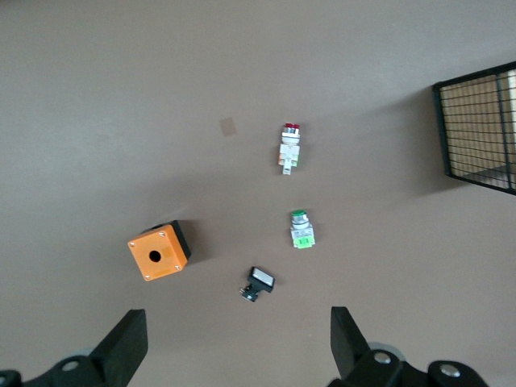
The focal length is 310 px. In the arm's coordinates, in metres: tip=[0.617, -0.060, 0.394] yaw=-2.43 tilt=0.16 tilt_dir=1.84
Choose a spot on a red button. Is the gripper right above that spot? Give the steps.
Red button: at (289, 147)
Where the gripper would land: (269, 180)
Offset right in the picture ≈ 0.034 m
Offset up in the picture ≈ 0.059 m
Picture right, in the arm's axes = (cos(yaw), sin(yaw)) = (cos(-2.43), sin(-2.43)) = (-0.757, -0.653)
Picture up, in the arm's axes = (-sin(yaw), cos(yaw)) = (0.653, -0.757)
Move = offset right × picture right + offset up × picture up = 0.034 × (-0.757, -0.653) + 0.059 × (0.653, -0.757) = (0.013, -0.067) m
New position = tip + move = (0.617, -0.060) + (0.013, -0.067) = (0.630, -0.127) m
Distance to move = √(0.013² + (-0.067)²) = 0.068 m
Lined up (within 0.02 m)? 0.068 ≥ 0.02, so no
